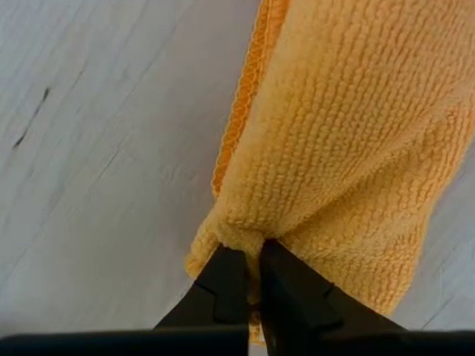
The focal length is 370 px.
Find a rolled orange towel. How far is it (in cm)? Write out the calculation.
Pixel: (361, 134)
Edges: (234, 101), (458, 165)
Size in the image = √((458 - 234)² + (165 - 101)²) = 233 px
Real size ≈ 6.5 cm
Distance from the camera = focal length · real size / size in the image = 370 · 6.5 / 233 = 10.3 cm
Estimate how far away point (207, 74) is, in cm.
10.5
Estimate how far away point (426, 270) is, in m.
0.12
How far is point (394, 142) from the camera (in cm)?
9.9
